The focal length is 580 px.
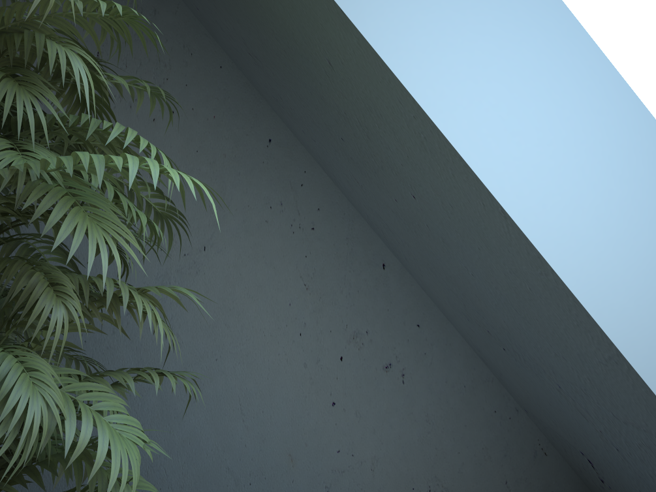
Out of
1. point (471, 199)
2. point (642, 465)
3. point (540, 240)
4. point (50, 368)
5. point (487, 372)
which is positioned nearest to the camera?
point (50, 368)

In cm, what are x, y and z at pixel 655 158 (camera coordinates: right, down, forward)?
(60, -16, 106)

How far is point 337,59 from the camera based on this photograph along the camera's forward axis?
1.19m

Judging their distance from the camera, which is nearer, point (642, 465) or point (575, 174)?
point (575, 174)

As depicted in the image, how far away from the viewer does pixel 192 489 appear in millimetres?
2042

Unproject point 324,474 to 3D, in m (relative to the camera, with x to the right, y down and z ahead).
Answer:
(-0.01, 0.83, 2.10)

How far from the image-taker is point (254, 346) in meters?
2.08

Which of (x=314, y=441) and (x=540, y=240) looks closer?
(x=540, y=240)

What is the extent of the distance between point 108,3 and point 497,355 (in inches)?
59.6

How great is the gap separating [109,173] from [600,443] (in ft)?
4.79

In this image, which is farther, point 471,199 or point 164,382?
point 164,382

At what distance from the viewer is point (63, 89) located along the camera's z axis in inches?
46.2

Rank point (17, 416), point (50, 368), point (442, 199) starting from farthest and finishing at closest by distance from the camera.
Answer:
point (442, 199) → point (50, 368) → point (17, 416)

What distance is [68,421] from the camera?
839 mm

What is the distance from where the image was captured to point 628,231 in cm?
105

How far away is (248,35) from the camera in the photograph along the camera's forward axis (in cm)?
165

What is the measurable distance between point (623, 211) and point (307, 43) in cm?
73

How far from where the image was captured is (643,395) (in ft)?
3.61

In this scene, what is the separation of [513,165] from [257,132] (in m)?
1.24

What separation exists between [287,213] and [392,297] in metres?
0.50

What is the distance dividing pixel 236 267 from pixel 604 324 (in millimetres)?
1325

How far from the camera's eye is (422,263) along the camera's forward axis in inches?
73.2

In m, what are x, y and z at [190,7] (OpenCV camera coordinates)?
(-0.49, -0.84, 2.04)
